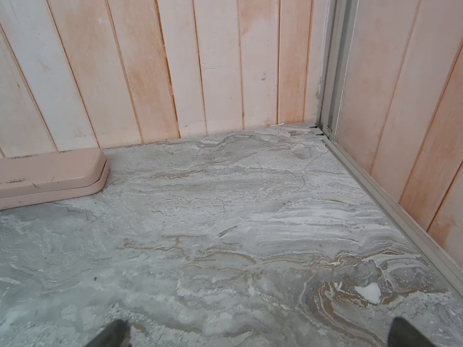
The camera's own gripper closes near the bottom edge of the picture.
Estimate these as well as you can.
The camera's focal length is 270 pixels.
What's the depth to the pale pink case at (26, 184)? (Unit: centimetres) Return JSON.
Answer: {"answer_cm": 31.2}
The pale pink case at (26, 184), left of the hand or right of it? Return JSON.
Answer: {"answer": "left"}
